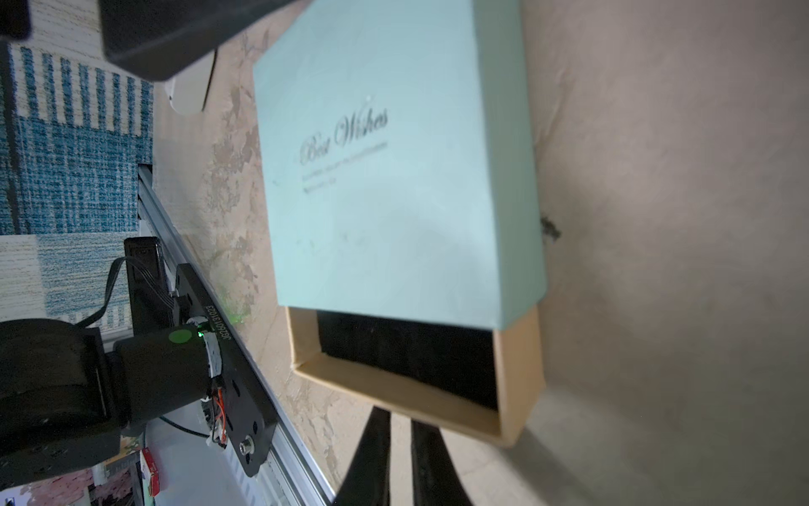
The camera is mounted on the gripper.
Operator: I need the approach-axis distance from the fingertips to the mint box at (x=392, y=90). I need it in inches. Answer in JSON.
Robot: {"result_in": 0.7}
Operator: Move the end effector until it points at the mint box — how far in each direction, sideways and vertical? I need it in inches. Answer in JSON. Positive means left and down.
Robot: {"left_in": 0.1, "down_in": -3.5}
